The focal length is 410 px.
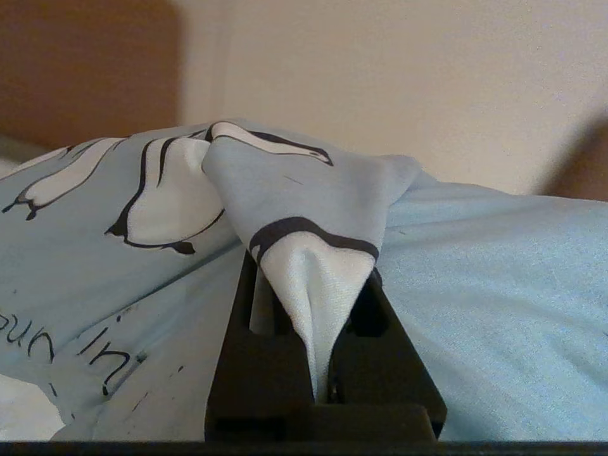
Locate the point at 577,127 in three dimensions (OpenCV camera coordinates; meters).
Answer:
(0.380, -0.140, 0.603)

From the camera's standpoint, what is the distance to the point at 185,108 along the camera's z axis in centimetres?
67.0

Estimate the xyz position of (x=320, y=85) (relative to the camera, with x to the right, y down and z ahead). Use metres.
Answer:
(0.023, -0.216, 0.625)

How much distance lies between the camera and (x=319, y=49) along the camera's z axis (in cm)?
59.7

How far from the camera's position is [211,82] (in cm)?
64.2

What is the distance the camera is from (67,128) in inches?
27.94

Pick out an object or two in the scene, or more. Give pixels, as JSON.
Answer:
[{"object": "penguin pillow", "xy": [73, 208]}]

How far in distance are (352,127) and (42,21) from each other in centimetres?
51.5

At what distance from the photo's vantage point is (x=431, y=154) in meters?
0.662

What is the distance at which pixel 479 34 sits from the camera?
56.0 cm

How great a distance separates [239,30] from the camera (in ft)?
1.951

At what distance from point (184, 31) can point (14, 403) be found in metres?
0.541

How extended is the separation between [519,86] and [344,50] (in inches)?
9.61

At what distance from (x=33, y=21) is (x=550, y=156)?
2.689ft

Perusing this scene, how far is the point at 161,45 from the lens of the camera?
0.609 m
